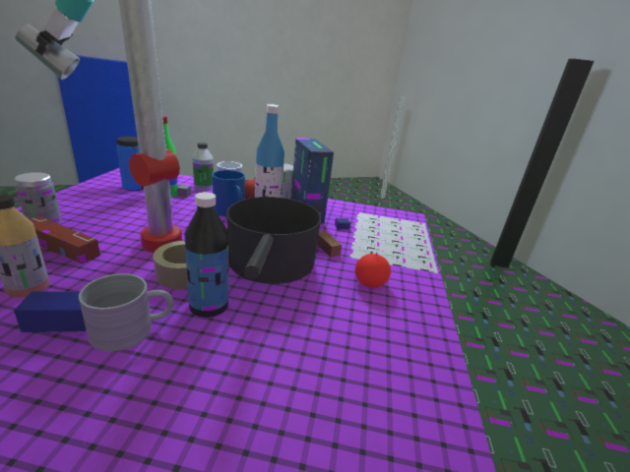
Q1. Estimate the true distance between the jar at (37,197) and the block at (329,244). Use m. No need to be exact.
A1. 0.66

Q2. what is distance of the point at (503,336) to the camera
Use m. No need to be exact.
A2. 1.86

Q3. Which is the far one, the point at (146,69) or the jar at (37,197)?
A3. jar at (37,197)

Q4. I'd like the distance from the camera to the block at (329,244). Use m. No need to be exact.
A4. 0.84

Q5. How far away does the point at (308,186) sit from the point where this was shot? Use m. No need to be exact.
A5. 0.94

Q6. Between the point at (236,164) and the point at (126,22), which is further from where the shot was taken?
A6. point at (236,164)

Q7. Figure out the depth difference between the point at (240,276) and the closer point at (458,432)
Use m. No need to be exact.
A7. 0.27

